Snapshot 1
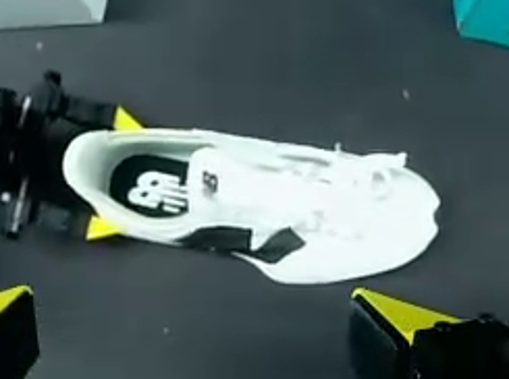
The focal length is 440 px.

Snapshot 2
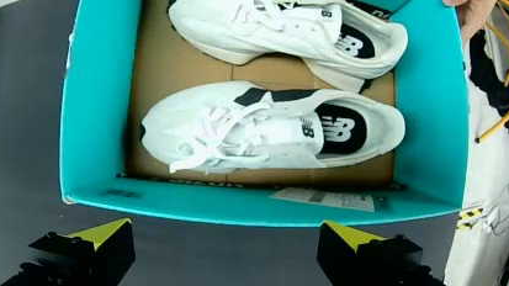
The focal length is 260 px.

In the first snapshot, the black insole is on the left.
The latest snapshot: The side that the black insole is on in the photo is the right.
